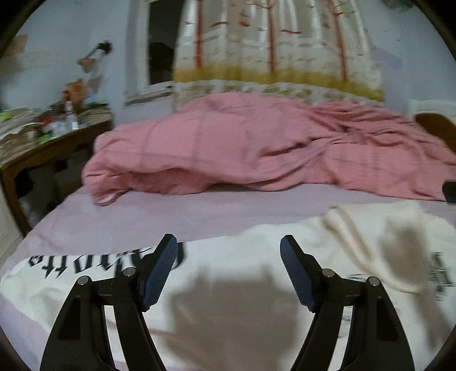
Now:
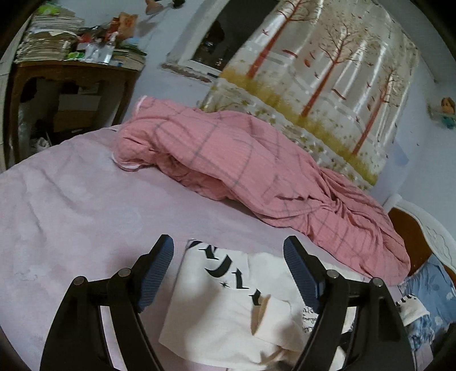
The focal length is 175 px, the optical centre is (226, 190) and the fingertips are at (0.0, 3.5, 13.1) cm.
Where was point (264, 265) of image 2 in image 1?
[261, 242]
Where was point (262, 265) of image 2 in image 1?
[257, 243]
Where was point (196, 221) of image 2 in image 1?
[171, 222]
